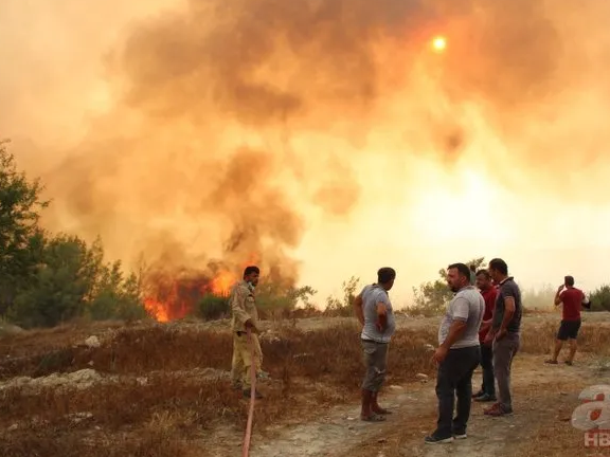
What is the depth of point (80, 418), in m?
8.789
